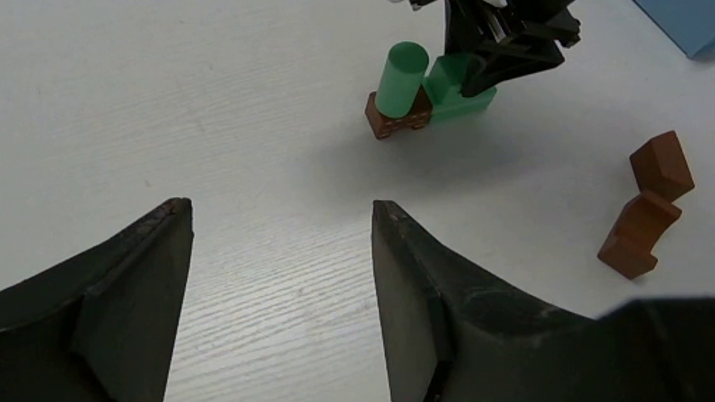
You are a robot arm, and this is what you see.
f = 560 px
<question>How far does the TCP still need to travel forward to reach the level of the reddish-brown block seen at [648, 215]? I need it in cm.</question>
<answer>About 14.8 centimeters, forward only.</answer>
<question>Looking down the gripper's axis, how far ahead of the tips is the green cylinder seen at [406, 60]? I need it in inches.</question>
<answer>The green cylinder seen at [406, 60] is 8.6 inches ahead.</answer>
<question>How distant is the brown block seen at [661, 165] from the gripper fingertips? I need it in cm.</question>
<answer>Approximately 40.4 centimeters.</answer>
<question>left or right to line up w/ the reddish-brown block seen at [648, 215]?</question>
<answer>Going by the photo, right.</answer>
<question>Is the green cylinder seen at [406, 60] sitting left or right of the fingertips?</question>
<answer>Right, that's it.</answer>
